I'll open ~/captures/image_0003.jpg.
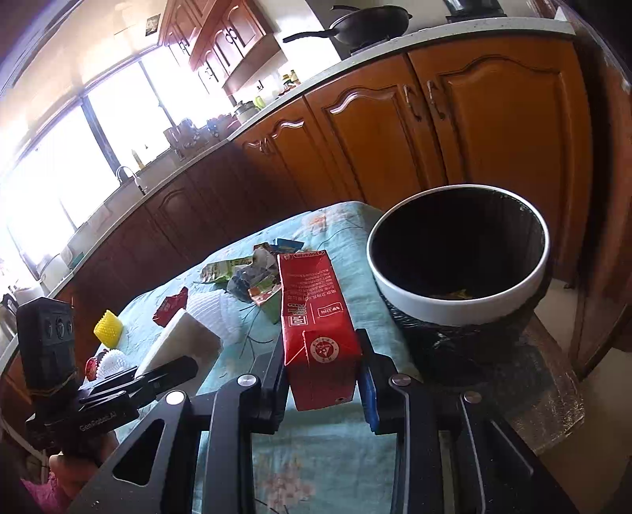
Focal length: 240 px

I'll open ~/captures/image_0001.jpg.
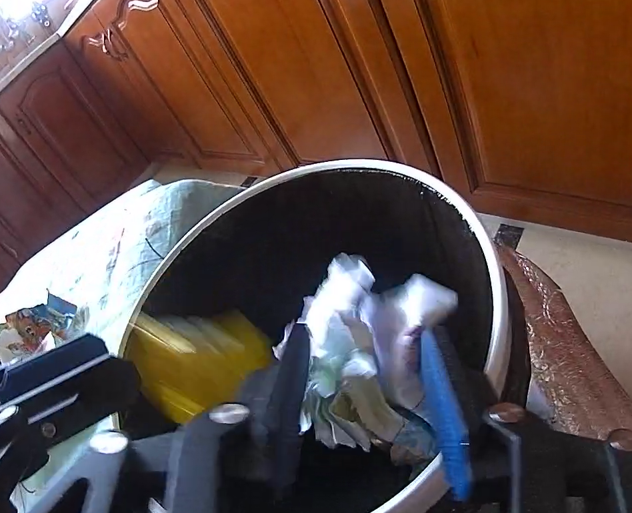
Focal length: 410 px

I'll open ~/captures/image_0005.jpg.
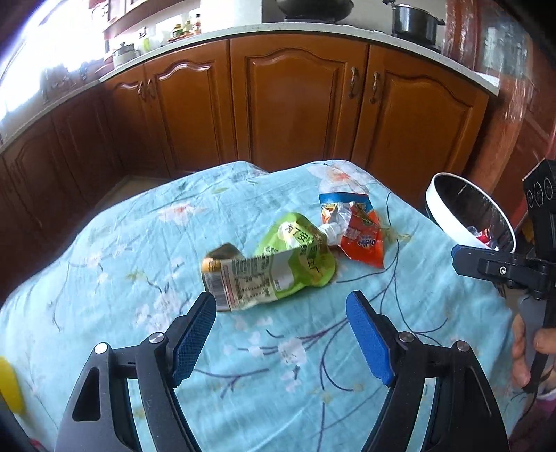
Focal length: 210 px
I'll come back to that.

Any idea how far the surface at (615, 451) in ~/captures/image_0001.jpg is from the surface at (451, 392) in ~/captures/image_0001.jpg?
My estimate is 1.7 inches.

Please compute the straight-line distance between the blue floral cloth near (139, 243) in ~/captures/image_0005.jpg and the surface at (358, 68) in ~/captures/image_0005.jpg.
~26.4 inches

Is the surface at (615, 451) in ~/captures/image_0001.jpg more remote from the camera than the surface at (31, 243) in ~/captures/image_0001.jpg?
no

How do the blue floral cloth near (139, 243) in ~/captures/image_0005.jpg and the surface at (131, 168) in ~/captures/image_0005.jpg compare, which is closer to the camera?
Pretty sure it's the blue floral cloth near (139, 243) in ~/captures/image_0005.jpg.

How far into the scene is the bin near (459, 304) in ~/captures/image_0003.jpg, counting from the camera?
6.1 inches from the camera.

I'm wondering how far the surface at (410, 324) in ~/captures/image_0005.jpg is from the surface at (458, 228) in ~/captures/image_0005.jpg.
I'd say 6.4 inches.

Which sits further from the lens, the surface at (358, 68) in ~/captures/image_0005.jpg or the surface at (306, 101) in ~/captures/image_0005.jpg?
That would be the surface at (306, 101) in ~/captures/image_0005.jpg.

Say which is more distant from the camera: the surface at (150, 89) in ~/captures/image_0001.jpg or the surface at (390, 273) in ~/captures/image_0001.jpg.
The surface at (150, 89) in ~/captures/image_0001.jpg, it's more distant.

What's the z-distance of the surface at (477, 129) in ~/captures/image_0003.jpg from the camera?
The depth is 17.2 inches.

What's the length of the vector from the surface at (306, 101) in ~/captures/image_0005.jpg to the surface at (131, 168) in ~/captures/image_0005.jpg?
Estimated: 42.0 inches.

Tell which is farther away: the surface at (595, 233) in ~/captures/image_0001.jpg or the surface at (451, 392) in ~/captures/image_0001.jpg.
The surface at (595, 233) in ~/captures/image_0001.jpg is further away.

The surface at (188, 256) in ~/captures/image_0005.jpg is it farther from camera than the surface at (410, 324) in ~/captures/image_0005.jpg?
yes

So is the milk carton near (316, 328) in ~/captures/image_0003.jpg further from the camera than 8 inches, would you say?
no

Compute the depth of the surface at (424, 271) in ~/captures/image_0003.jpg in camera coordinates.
About 12.3 inches from the camera.

